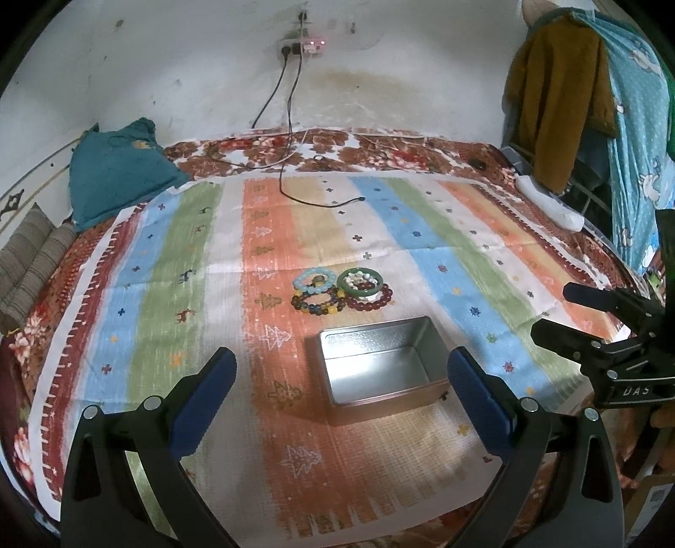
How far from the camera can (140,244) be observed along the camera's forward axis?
45.0 cm

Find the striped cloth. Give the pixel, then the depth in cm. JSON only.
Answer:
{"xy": [168, 274], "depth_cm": 39.4}

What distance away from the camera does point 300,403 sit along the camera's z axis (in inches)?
10.73

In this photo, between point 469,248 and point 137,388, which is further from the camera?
point 469,248

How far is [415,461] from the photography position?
0.222 meters

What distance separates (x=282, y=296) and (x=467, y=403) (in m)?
0.341

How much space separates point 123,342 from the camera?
0.281 meters

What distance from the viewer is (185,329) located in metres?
0.324

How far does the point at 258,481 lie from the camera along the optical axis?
193 millimetres

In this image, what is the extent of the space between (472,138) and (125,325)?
1.587 meters

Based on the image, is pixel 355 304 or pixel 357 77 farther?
pixel 357 77

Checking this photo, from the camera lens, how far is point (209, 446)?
211 mm

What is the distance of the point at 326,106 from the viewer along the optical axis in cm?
92.2

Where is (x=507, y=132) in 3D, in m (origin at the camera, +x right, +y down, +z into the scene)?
(0.957, -0.844, 1.095)

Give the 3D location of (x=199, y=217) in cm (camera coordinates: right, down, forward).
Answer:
(-33.6, -14.4, 53.6)

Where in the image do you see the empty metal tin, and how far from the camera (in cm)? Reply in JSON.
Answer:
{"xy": [379, 371], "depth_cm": 31.4}

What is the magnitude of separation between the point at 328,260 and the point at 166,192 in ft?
1.795

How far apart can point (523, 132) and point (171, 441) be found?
1.580m

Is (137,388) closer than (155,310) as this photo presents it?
Yes

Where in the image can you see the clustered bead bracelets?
[341,291]
